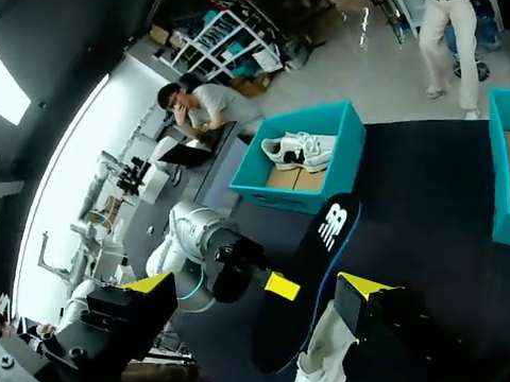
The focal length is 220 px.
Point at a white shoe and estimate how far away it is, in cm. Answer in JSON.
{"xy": [305, 151], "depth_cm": 66.6}
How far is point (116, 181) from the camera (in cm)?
338.4
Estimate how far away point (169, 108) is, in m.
1.475
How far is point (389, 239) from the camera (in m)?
0.445
